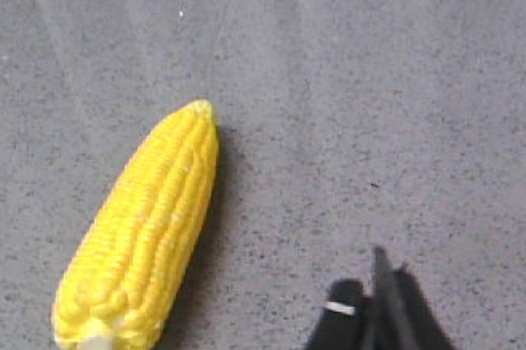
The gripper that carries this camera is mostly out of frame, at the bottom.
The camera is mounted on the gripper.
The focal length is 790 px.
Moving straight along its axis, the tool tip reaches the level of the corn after 19.2 centimeters.
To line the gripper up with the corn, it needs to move 10.6 centimeters left.
